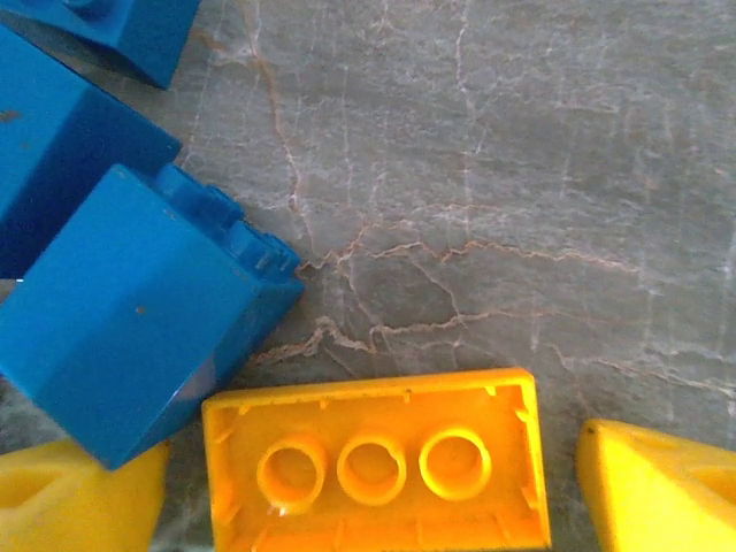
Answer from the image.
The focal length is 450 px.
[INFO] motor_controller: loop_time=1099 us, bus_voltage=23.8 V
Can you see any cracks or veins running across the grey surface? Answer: Yes, thin brownish and pale lines run across it.
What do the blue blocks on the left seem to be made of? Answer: Hard plastic
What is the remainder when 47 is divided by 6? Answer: The remainder is 5.
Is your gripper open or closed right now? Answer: My gripper is open, with its two fingers apart.
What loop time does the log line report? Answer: 1099 us
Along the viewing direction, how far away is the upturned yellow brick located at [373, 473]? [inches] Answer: 3.4 in.
